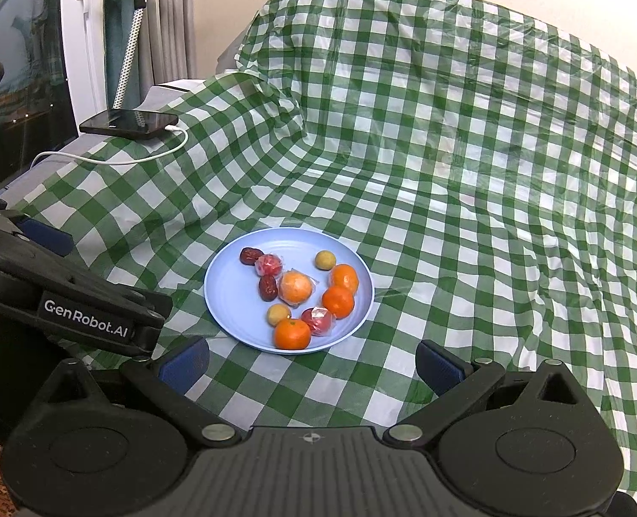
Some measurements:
deeper of the plate at pixel (226, 300) and pixel (240, 188): pixel (240, 188)
depth to pixel (522, 52) (millimeters): 461
pixel (240, 188) / the plate at pixel (226, 300) distance (millimeters): 226
pixel (322, 132)-pixel (433, 258) closer to camera: pixel (433, 258)
pixel (322, 132) ↔ pixel (501, 55) distance (millimeters): 446
lens-to-pixel (501, 55) distance (millimeters): 484
camera proximity pixel (188, 180) vs pixel (273, 92): pixel (188, 180)
